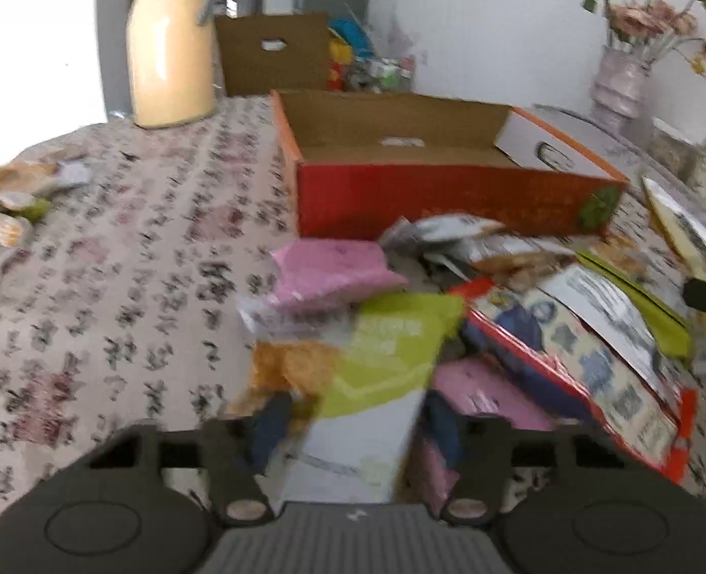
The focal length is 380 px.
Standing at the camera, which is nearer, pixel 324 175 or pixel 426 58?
pixel 324 175

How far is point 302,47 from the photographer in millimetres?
1062

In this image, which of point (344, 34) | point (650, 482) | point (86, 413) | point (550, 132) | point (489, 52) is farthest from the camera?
point (344, 34)

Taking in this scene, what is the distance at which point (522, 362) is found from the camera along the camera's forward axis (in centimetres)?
15.7

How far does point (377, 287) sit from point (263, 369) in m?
0.070

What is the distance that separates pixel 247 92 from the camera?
1052mm

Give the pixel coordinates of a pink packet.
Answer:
[332, 272]

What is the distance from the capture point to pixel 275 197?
331 mm

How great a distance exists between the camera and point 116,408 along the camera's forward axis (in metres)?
0.161

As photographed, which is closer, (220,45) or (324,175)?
(324,175)

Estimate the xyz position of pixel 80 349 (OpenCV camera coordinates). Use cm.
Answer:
(-16.8, 3.6, 18.6)

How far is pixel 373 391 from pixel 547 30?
1.341m

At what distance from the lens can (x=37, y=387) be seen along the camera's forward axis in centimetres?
16.0

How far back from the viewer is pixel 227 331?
0.688 ft

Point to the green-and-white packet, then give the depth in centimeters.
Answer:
(366, 404), 13.5 centimeters

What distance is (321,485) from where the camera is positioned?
4.28 inches

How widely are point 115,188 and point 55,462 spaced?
1.003 ft

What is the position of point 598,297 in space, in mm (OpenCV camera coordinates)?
(123, 4, 161)

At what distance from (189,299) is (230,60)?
3.473 ft

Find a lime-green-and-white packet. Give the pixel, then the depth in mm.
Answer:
[381,373], 147 mm
